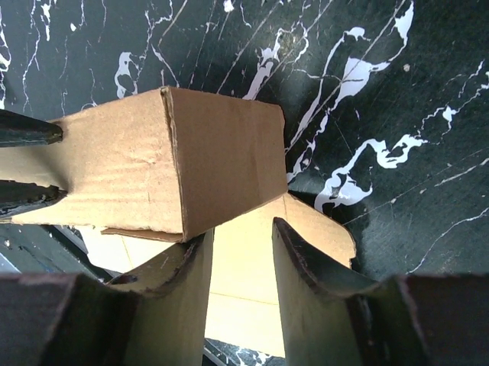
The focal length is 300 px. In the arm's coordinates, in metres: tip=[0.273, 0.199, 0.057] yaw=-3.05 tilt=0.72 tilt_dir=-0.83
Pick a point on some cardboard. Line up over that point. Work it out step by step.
Cardboard: pixel (162, 164)
Going straight down, the gripper lands at: (279, 196)
Offset right in the image ~ -0.007 m
Offset up in the image ~ 0.040 m
Image right, in the arm's axes = (cos(yaw), sin(yaw)) = (cos(-3.05), sin(-3.05)) = (-0.996, -0.091)
Image up, in the arm's axes = (-sin(yaw), cos(yaw)) = (0.091, -0.996)
Move = offset right * image right + offset up * image up = -0.007 * (-0.996, -0.091) + 0.040 * (0.091, -0.996) = (0.011, -0.039) m
New position = tip + move = (0.273, 0.199) + (0.011, -0.039) = (0.284, 0.160) m
Distance to move = sqrt(0.011**2 + (-0.039)**2) = 0.041 m
Lined up to begin with (within 0.02 m)? 0.041 >= 0.02, so no
